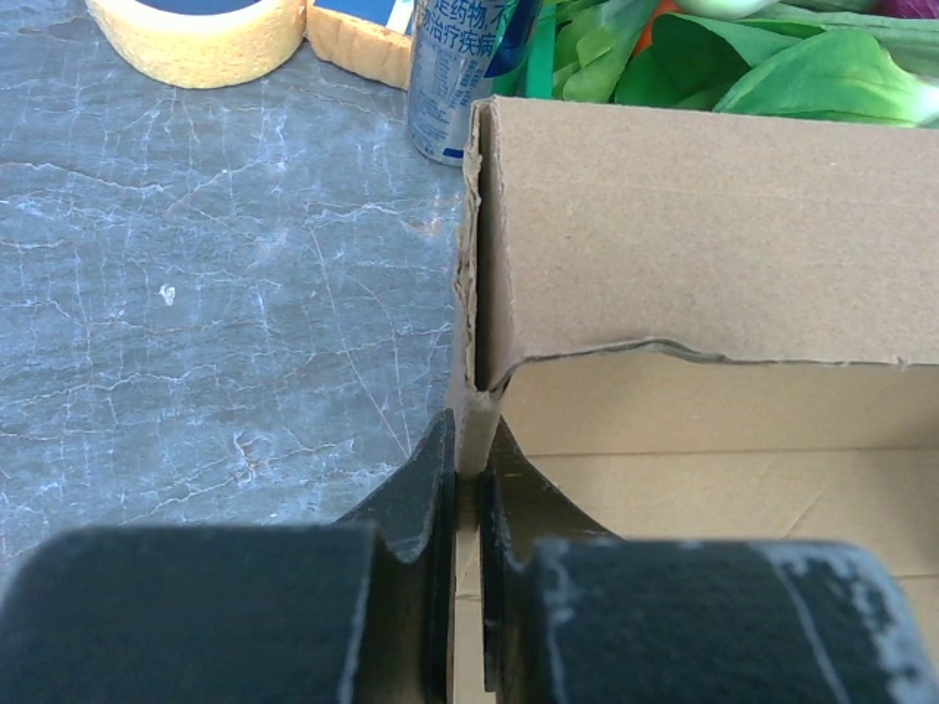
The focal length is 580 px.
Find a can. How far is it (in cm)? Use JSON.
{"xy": [471, 43], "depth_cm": 23.1}
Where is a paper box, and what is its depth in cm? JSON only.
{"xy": [699, 292], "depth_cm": 8.2}
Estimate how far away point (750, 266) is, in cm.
8.5
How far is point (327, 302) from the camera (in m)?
0.273
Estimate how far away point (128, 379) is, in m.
0.248
